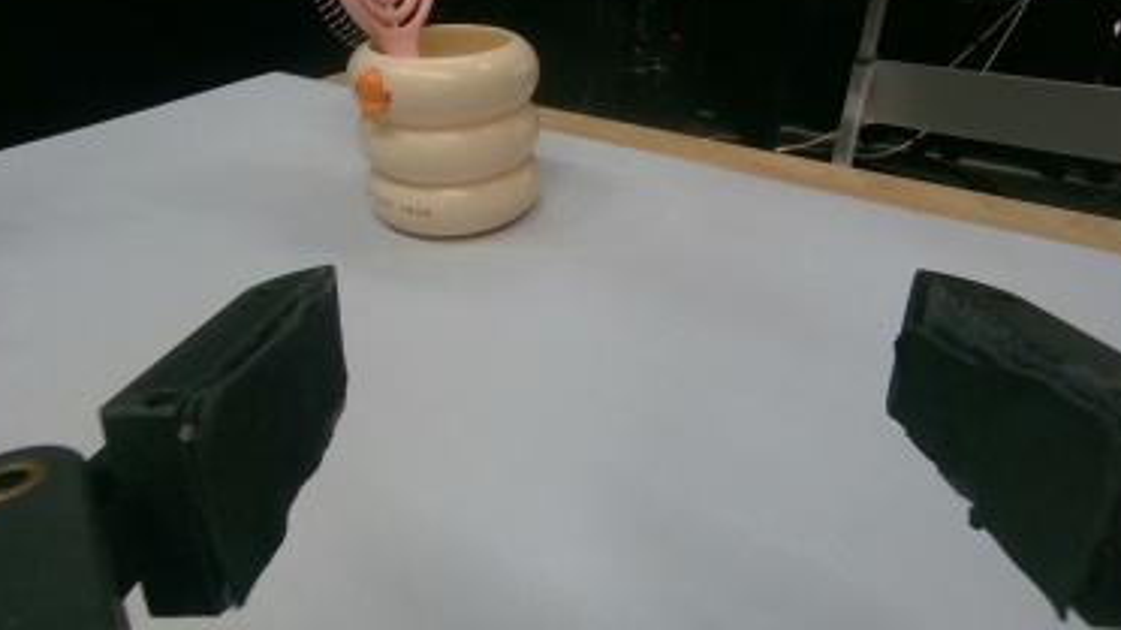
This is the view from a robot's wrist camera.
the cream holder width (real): 0.095 meters
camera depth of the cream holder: 0.334 meters
